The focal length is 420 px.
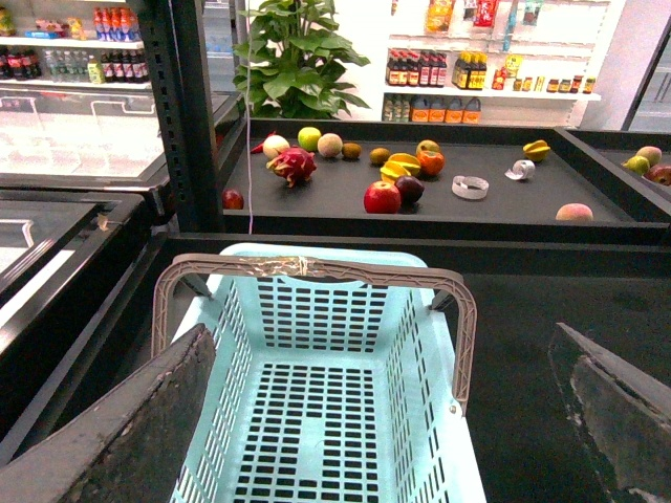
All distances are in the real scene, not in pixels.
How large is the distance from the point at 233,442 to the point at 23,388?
0.860 ft

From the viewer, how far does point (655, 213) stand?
1100mm

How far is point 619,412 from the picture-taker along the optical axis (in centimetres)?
7.7

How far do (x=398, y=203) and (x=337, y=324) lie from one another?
529mm

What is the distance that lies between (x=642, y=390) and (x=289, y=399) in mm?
588

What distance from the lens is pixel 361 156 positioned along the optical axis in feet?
4.877

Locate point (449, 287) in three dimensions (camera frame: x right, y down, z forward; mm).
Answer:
(101, 27, 370)

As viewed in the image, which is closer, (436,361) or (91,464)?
(91,464)

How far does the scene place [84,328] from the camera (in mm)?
622

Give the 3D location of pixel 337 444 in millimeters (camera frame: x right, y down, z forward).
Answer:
(2, 253, 562)

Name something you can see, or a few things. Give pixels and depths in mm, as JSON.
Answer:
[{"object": "basket", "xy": [316, 420], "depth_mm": 590}]

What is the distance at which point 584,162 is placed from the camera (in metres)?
1.416

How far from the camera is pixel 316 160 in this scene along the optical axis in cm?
144.3

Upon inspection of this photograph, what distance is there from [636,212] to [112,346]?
4.357ft

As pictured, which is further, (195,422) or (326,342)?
(326,342)

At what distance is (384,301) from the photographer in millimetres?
637

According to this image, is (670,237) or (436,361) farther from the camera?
(670,237)

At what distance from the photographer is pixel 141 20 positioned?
65.6 cm
